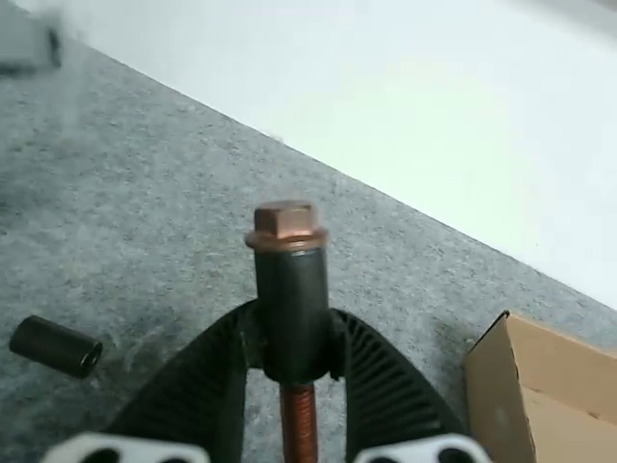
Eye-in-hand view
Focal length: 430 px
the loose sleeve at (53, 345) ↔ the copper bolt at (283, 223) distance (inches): 5.7
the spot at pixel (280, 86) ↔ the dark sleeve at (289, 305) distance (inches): 14.7
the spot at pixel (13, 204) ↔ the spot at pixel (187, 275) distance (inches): 4.5
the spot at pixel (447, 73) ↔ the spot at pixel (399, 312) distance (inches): 8.6
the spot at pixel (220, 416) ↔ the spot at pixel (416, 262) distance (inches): 12.0
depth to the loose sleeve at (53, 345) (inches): 7.5
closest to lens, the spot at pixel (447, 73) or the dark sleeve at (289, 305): dark sleeve at (289, 305)
